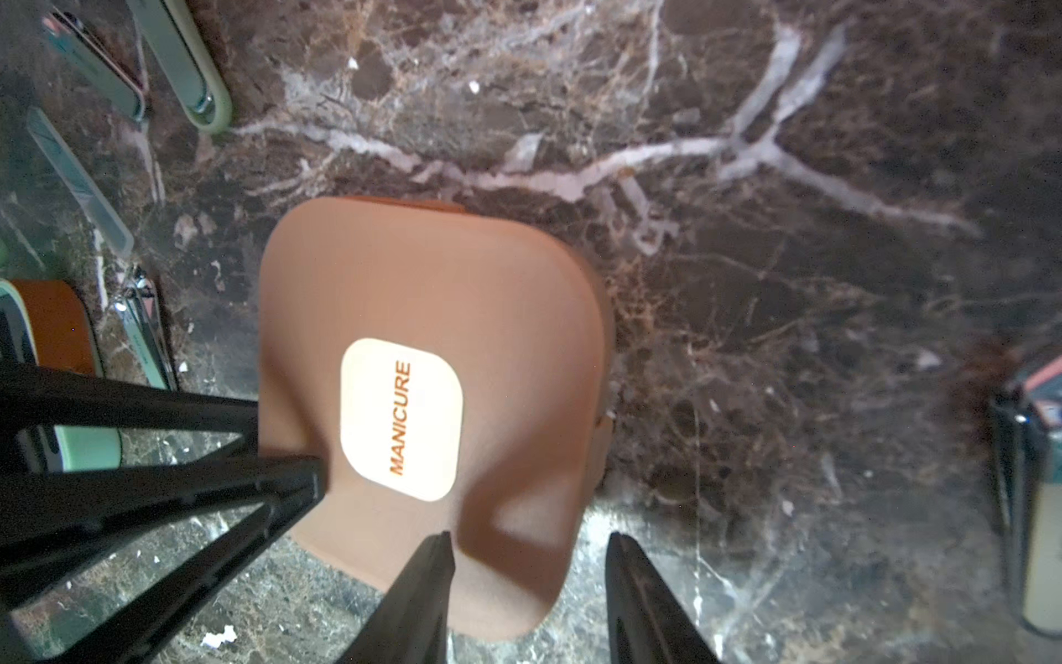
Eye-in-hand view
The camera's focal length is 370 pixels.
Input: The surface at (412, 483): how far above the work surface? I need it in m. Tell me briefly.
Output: Measured up from the work surface, the surface at (412, 483) is at 0.027 metres.
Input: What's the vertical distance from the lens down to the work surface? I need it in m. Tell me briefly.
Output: The camera is 0.108 metres above the work surface.
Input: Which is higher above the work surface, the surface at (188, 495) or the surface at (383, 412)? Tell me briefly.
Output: The one that's higher is the surface at (188, 495).
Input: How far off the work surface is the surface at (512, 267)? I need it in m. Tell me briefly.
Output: Measured up from the work surface, the surface at (512, 267) is at 0.028 metres.
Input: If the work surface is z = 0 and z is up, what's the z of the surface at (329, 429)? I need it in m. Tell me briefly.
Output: The surface at (329, 429) is 0.027 metres above the work surface.
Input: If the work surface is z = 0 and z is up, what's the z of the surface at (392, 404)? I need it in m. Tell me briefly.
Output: Measured up from the work surface, the surface at (392, 404) is at 0.027 metres.
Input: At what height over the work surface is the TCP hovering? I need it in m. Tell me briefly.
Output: The tool tip's height over the work surface is 0.027 metres.
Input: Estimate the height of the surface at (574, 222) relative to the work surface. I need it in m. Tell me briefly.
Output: The surface at (574, 222) is 0.000 metres above the work surface.
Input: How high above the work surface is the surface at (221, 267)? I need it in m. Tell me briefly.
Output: Relative to the work surface, the height of the surface at (221, 267) is 0.000 metres.
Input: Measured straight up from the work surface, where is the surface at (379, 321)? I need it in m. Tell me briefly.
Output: Measured up from the work surface, the surface at (379, 321) is at 0.027 metres.
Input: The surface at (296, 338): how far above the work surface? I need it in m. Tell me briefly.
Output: Relative to the work surface, the height of the surface at (296, 338) is 0.027 metres.
